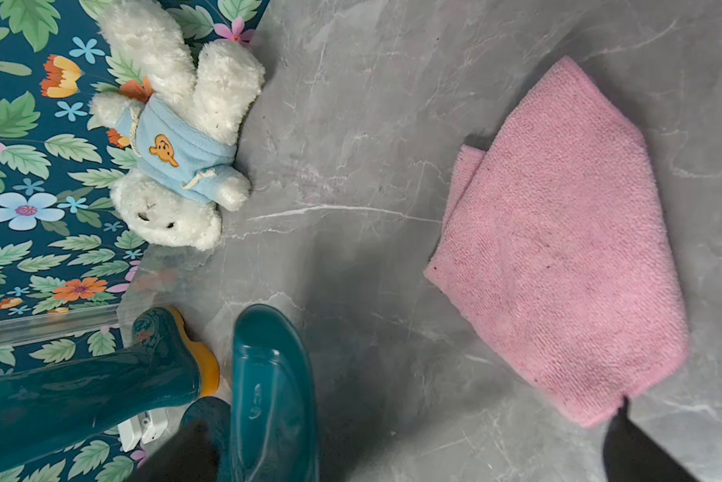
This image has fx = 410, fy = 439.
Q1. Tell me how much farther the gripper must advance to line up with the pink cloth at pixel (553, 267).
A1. 15.2 centimetres

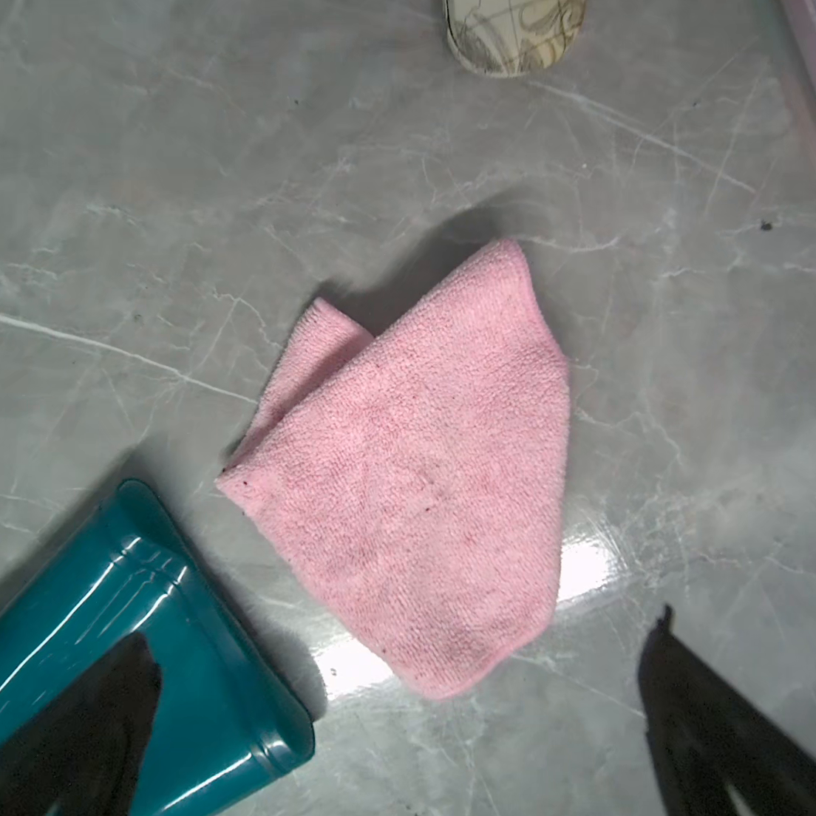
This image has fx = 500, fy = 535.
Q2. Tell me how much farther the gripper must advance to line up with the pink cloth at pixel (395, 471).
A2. 12.4 centimetres

